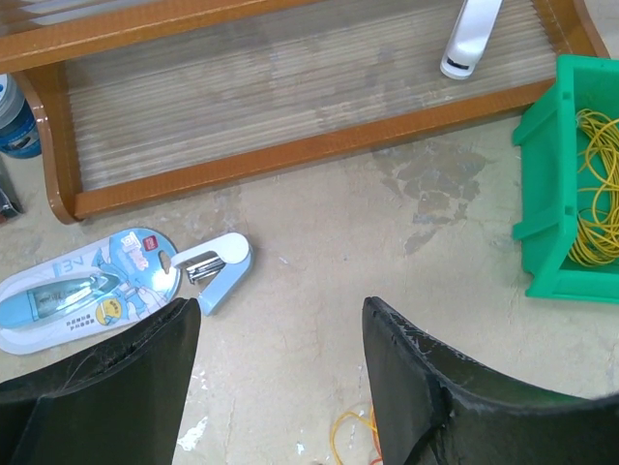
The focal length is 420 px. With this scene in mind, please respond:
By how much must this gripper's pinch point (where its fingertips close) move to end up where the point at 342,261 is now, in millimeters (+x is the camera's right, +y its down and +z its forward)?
(39, -2, 213)

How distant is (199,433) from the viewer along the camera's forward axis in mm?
328

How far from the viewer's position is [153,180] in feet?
1.153

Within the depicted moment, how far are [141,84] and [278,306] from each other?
250 millimetres

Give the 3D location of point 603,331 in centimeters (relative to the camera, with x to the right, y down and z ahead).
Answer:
(24.6, 8.3, 34.9)

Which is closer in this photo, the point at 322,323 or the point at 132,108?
the point at 322,323

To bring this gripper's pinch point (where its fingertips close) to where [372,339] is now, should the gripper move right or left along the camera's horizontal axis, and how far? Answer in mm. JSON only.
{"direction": "right", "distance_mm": 30}

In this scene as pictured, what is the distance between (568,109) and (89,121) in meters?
0.408

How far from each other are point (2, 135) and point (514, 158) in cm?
44.7

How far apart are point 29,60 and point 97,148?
0.531 ft

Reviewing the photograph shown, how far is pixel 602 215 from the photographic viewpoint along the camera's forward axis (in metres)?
0.368

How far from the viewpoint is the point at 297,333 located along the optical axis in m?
0.347

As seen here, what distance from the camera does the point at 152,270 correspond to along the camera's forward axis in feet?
1.162

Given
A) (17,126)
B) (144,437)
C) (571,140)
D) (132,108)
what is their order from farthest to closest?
1. (132,108)
2. (17,126)
3. (571,140)
4. (144,437)

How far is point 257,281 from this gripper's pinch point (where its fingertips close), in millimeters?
212

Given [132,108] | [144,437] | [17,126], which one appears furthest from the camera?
[132,108]

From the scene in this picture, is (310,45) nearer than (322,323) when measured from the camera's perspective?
No

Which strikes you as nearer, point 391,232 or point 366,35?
point 391,232

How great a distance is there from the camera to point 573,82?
0.314 m

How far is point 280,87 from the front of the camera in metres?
0.399

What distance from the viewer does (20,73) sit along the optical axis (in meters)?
0.325

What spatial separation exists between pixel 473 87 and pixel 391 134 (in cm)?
10.3

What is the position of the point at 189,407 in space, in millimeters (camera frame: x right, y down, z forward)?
(-98, 141, 332)

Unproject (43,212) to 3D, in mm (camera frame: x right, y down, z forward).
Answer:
(-241, -18, 368)

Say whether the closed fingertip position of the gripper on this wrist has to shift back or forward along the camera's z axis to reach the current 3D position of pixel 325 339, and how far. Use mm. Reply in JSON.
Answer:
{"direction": "forward", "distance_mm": 198}

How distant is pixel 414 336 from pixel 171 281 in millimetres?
287

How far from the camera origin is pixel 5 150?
36.1 cm
